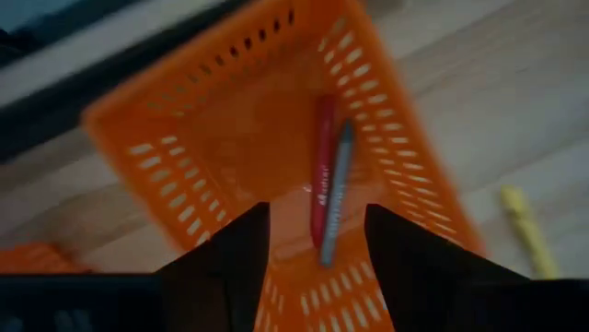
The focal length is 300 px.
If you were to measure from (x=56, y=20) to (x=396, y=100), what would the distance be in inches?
6.93

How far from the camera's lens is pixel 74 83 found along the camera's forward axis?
0.149 metres

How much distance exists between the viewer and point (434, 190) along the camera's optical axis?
0.433 ft

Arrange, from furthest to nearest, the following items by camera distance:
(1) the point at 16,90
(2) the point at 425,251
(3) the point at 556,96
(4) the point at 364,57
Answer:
(3) the point at 556,96
(1) the point at 16,90
(4) the point at 364,57
(2) the point at 425,251

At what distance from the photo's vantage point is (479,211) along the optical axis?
0.185 meters

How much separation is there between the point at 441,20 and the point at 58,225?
250 millimetres

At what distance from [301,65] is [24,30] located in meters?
0.146

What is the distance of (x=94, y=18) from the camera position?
0.154m

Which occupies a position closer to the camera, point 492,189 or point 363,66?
point 363,66

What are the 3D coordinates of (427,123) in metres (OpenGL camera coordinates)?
(0.077, 0.027, -0.174)

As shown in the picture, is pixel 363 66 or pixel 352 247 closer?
pixel 363 66

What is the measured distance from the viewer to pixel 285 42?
14.4cm

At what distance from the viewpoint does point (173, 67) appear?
11.2 cm

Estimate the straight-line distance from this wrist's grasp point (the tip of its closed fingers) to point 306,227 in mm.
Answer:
71

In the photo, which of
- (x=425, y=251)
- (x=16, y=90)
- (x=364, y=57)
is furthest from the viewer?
(x=16, y=90)

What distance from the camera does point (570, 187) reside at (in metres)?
0.185

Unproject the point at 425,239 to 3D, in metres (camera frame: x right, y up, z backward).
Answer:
(0.033, -0.018, -0.075)

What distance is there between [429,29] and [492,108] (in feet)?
0.197

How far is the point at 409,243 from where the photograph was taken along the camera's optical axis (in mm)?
75

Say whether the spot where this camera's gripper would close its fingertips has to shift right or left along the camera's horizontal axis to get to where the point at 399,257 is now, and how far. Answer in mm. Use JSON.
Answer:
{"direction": "right", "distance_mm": 18}

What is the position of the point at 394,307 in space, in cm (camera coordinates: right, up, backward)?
(2.8, -3.9, -8.4)

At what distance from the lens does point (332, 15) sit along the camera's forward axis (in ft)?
0.388

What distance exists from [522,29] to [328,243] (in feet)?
0.539

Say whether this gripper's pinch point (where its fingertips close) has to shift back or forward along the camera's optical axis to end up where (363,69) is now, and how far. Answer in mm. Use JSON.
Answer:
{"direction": "forward", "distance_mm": 18}

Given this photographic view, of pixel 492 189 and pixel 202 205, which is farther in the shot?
pixel 492 189

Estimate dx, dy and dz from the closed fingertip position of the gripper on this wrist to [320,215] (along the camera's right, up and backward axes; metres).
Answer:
(0.004, -0.008, -0.064)

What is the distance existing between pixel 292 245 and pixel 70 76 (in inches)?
5.81
